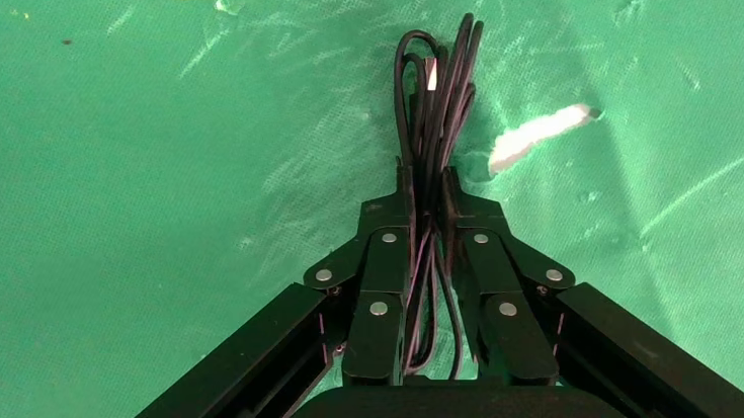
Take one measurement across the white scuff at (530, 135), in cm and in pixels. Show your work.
Real span ≈ 4.6 cm
Endpoints: (488, 160), (586, 104)
Span in pixels = sqrt((586 - 488)^2 + (160 - 104)^2) = 113 px
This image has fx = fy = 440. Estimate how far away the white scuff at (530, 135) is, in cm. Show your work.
Distance = focal length * real span / span in pixels = 440 * 4.6 / 113 = 17.9 cm
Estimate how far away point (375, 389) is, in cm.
6.7
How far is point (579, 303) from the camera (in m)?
0.092
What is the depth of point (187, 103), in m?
0.161
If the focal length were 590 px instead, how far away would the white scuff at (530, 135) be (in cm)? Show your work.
Distance = focal length * real span / span in pixels = 590 * 4.6 / 113 = 24.0 cm
